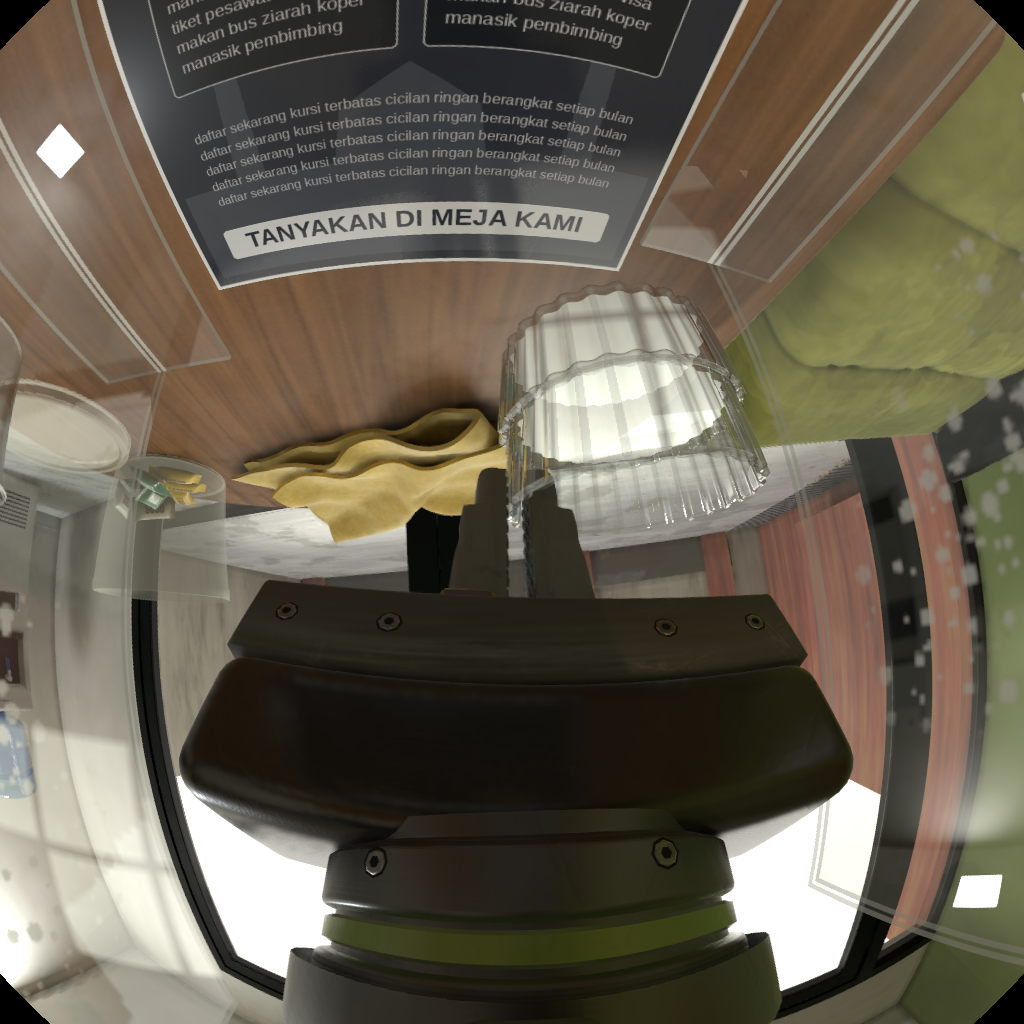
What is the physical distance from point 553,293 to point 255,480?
0.225 m

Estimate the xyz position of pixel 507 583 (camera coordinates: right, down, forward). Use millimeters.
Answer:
(-1, 18, 104)

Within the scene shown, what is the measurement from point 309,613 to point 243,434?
0.190 m

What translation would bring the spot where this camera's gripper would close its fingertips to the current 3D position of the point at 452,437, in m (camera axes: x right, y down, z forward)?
(-0.035, -0.035, 0.072)

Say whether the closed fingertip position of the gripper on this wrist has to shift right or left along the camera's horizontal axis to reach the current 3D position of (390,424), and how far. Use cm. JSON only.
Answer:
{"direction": "left", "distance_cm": 6.9}

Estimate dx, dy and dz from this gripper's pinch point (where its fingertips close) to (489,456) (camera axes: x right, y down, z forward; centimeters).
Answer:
(-1.4, -2.3, 7.1)

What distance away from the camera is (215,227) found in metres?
0.080

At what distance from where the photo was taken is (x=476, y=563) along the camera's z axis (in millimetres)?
106

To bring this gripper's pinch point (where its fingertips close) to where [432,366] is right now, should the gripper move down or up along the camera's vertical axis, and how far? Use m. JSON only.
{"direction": "up", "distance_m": 0.056}

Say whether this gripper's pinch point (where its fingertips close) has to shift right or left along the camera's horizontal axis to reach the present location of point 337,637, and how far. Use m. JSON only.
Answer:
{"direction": "left", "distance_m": 0.031}

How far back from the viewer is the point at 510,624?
2.82 inches

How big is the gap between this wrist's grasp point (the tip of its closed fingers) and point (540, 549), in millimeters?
54

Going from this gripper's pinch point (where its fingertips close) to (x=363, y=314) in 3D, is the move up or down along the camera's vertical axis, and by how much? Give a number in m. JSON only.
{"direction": "up", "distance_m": 0.065}

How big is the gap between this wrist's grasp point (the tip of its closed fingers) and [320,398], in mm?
109

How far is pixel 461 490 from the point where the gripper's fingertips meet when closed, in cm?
14.5

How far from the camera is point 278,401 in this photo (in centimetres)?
18.0

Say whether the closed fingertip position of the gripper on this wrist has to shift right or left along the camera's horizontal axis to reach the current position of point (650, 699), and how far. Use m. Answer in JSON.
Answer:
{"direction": "right", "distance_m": 0.020}

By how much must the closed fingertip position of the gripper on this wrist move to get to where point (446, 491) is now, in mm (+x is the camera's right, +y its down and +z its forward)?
(-50, -7, 142)

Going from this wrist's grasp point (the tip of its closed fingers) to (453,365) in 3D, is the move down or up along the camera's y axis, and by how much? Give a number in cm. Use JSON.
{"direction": "up", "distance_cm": 5.7}

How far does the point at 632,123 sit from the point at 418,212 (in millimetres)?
64
